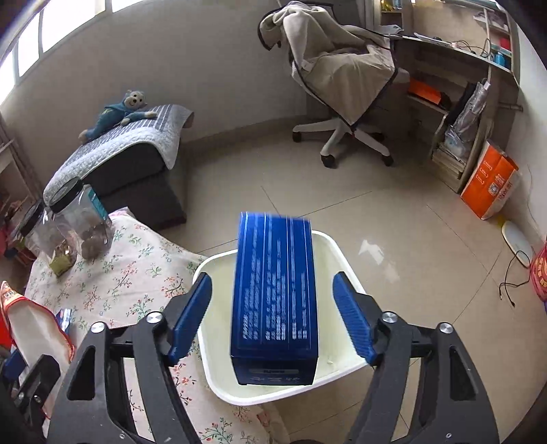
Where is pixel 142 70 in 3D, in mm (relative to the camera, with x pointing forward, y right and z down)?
(707, -679, -790)

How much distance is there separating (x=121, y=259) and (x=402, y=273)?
722 millimetres

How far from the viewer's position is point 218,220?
754 mm

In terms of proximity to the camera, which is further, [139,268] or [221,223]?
[221,223]

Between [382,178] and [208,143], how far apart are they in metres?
0.977

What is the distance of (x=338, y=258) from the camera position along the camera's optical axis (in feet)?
0.973

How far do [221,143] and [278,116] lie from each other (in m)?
0.401

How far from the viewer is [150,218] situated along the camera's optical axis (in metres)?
0.676

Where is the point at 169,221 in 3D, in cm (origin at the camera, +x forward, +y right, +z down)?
(72.6, -39.0, -0.9)

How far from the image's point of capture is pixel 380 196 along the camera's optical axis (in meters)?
0.777

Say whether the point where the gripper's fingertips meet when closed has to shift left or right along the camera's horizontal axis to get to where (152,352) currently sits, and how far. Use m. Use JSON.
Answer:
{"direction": "left", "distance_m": 0.040}

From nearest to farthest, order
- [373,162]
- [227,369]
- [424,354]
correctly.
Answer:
[424,354], [227,369], [373,162]

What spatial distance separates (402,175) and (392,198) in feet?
0.733

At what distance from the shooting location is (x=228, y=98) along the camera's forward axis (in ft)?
3.375

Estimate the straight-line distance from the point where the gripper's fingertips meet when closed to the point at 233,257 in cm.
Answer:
20.2

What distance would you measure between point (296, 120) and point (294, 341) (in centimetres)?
137.2

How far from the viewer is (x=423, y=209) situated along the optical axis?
0.709 metres

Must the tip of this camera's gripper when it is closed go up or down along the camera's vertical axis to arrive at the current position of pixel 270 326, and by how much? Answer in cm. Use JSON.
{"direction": "down", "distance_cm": 2.9}

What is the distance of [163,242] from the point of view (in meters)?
0.380

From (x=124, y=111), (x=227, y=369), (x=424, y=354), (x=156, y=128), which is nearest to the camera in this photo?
(x=424, y=354)

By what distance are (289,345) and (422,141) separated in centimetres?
162.9

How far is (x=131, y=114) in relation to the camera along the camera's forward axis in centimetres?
60.9

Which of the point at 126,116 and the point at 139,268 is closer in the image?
the point at 139,268

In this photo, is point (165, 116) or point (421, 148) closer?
point (165, 116)

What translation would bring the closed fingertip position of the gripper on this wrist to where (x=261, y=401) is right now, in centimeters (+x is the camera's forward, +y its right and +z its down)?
(4.0, -1.5, 15.9)

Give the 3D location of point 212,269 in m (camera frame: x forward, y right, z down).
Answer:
(0.313, -0.095, 0.071)

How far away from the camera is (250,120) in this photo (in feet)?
3.833
